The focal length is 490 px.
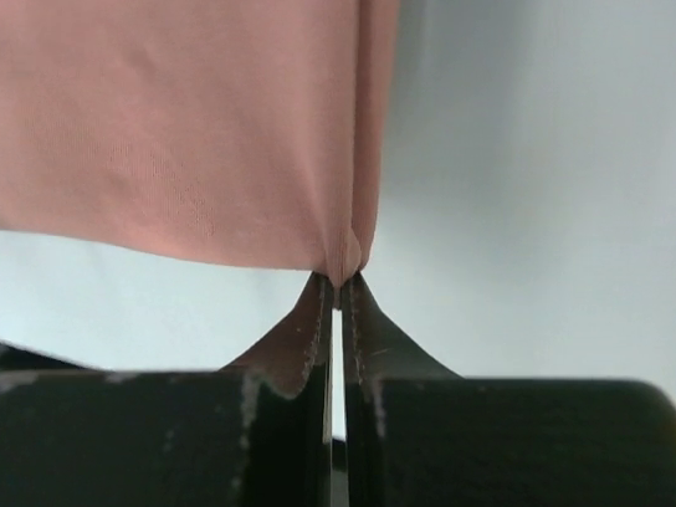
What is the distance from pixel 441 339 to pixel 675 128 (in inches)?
4.89

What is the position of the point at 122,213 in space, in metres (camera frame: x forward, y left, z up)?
(0.214, 0.099, 0.019)

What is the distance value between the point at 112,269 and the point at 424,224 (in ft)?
0.651

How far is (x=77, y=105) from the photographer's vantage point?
0.199 metres

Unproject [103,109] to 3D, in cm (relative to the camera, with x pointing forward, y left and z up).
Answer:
(19.6, 10.0, 6.1)

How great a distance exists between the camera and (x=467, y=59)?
0.144 meters

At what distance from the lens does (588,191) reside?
0.154 meters

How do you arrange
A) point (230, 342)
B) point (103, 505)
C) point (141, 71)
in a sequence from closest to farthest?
point (103, 505)
point (141, 71)
point (230, 342)

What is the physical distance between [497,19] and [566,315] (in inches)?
4.52

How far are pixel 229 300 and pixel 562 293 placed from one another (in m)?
0.165

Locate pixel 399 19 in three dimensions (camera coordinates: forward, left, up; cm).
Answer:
(14.4, -1.9, 7.4)

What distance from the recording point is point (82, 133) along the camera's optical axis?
0.667 ft

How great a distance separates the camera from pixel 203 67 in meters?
0.175

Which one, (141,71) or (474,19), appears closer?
(474,19)

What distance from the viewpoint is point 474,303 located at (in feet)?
0.653

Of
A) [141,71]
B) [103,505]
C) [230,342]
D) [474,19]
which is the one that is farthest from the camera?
[230,342]

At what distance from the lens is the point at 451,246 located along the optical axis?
187mm

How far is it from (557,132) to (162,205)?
16.0 cm

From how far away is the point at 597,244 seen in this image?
16.4 centimetres

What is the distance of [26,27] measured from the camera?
189mm

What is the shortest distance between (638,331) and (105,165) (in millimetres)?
233

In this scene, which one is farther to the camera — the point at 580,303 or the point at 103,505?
the point at 580,303
